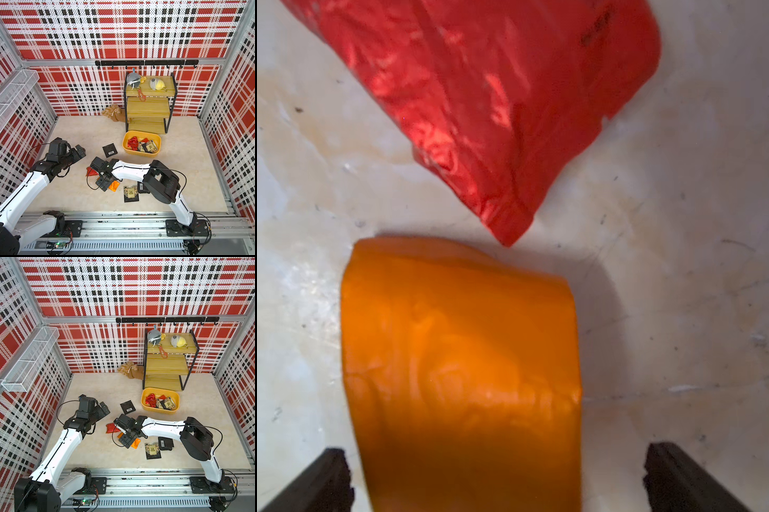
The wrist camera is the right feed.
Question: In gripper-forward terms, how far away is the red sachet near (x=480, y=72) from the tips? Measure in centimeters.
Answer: 1.9 centimeters

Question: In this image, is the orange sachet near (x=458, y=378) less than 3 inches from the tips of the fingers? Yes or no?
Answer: Yes

